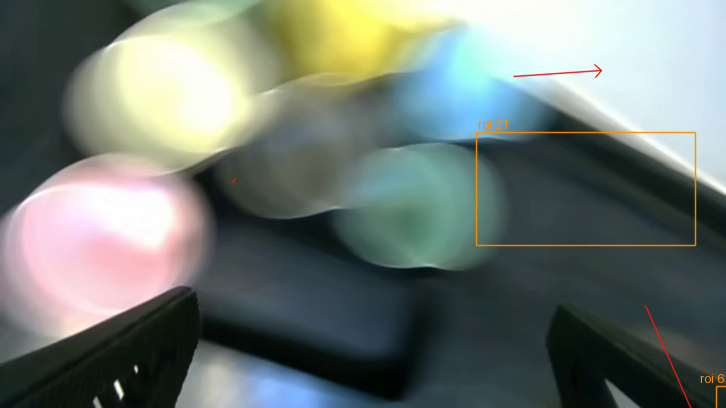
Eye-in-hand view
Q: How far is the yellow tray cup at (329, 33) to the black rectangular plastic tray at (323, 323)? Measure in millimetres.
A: 208 mm
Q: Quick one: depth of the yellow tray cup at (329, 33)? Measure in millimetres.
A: 256 mm
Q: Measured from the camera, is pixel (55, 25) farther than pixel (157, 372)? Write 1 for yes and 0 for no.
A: 1
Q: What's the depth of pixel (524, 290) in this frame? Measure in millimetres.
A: 355 mm
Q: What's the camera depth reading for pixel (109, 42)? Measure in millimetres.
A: 259 mm
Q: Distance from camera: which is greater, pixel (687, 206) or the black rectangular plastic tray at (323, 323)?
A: Pixel (687, 206)
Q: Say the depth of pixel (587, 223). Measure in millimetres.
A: 391 mm
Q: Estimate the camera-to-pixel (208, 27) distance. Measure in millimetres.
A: 257 mm
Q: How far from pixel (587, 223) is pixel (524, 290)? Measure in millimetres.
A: 111 mm
